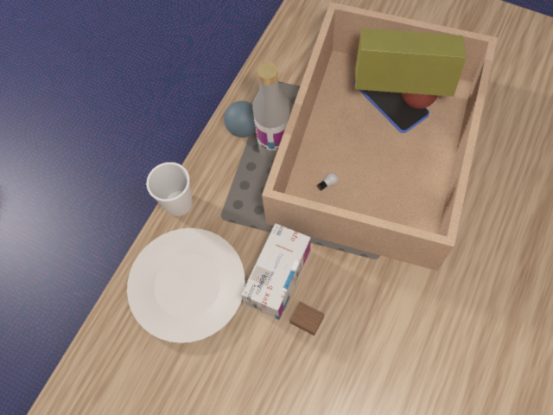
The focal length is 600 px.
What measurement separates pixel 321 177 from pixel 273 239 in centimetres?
17.6

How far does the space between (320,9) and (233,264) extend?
22.55 inches

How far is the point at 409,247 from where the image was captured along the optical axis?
0.938m

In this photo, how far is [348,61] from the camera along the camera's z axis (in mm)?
1165

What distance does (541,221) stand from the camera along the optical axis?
3.341ft

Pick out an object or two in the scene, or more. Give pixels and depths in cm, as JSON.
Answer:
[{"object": "block", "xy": [409, 61], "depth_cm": 96.8}, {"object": "box", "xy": [276, 271], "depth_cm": 93.4}, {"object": "plate", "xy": [186, 285], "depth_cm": 99.8}, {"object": "bulb", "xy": [327, 181], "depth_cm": 104.3}]

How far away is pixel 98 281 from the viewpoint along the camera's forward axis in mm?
1695

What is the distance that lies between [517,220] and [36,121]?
1513 millimetres

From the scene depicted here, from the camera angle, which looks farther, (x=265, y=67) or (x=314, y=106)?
(x=314, y=106)

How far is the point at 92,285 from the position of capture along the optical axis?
169.0 cm

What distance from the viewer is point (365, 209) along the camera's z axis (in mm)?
1039

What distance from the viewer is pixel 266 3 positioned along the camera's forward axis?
6.790 feet

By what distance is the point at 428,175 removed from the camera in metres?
1.059

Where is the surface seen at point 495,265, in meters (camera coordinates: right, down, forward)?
(0.365, 0.097, 0.991)

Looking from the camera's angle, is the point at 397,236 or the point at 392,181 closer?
the point at 397,236

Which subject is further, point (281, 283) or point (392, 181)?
point (392, 181)

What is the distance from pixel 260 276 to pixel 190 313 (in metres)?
0.141

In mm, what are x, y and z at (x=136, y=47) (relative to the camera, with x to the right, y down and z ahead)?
(-474, -541, 2019)
